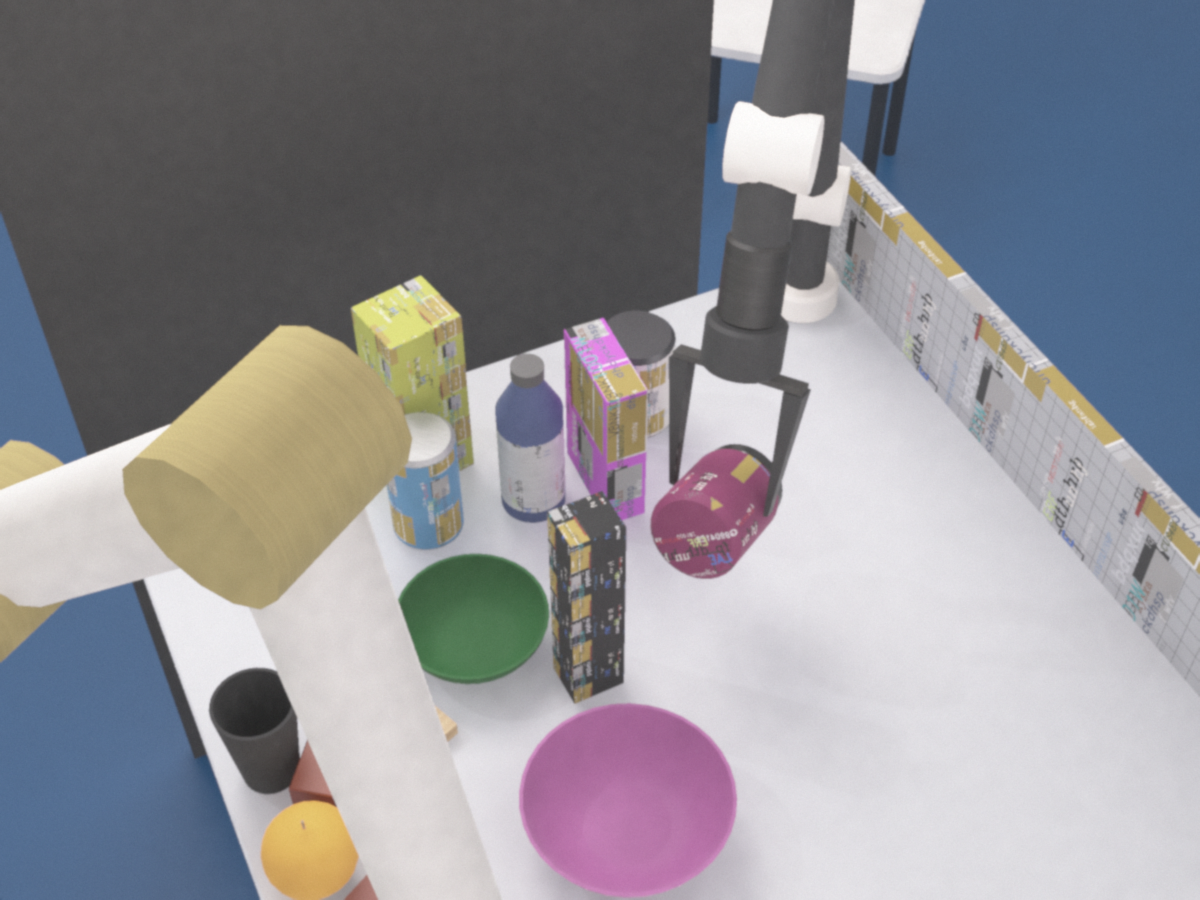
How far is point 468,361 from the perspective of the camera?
6.745 feet

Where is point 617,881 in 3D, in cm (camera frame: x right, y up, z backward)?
(1.4, -33.5, -125.0)

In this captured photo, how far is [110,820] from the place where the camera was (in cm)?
230.7

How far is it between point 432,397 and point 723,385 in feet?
1.066

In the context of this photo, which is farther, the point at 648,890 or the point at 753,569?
the point at 753,569

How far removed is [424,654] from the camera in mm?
1392

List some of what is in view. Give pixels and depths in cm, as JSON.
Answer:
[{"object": "bottle", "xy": [530, 442], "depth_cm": 142.4}, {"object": "bowl", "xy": [474, 617], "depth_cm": 142.8}]

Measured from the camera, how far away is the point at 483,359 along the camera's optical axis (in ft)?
6.777

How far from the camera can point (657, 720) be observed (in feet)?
4.305

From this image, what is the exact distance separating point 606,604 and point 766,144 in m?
0.384

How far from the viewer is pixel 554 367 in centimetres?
164.4

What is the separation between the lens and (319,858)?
120.7cm

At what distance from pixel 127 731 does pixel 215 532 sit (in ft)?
6.235

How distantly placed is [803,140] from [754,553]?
451 mm

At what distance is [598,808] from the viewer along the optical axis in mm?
1300

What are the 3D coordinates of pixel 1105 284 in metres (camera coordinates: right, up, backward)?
(0.963, 0.315, -3.070)

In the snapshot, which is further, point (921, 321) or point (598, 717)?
point (921, 321)

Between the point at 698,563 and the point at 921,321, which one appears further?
the point at 921,321
